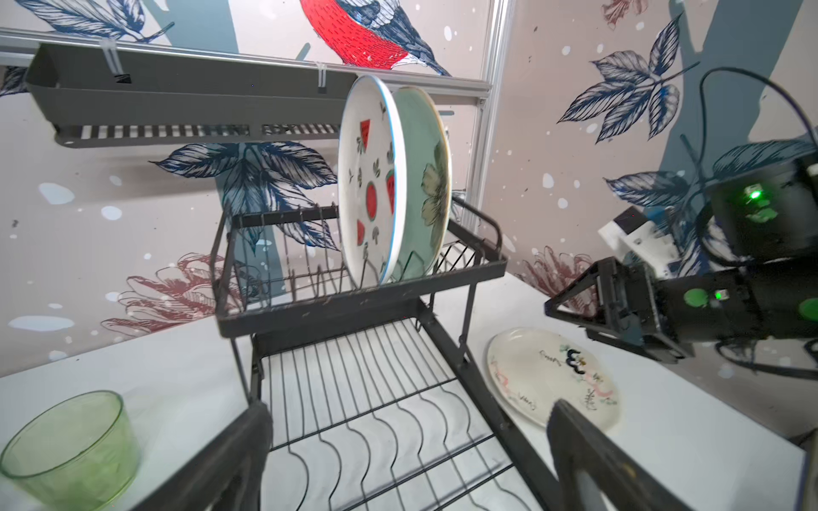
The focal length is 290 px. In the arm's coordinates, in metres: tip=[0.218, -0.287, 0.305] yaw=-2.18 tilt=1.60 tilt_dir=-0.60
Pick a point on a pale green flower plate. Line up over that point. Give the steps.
Pale green flower plate: pixel (427, 177)
Going straight down, the gripper lands: below the image
Offset right in the image ≈ 0.020 m
Offset up in the image ≈ 0.211 m
Image right, in the arm's axes = (cos(yaw), sin(yaw)) = (cos(-2.18), sin(-2.18)) = (-0.572, -0.820)
Image up, in the arm's axes = (-sin(yaw), cos(yaw)) = (0.820, -0.572)
Move = offset right · image right + offset up · image up = 0.020 · (-0.572, -0.820) + 0.211 · (0.820, -0.572) = (0.162, -0.137) m
Target = tip + move = (0.218, -0.287) + (0.162, -0.137) = (0.380, -0.424) m
Length of the move = √(0.162² + (-0.137)²) = 0.212 m
Lined up before the move (within 0.02 m)? 0.212 ≥ 0.02, so no
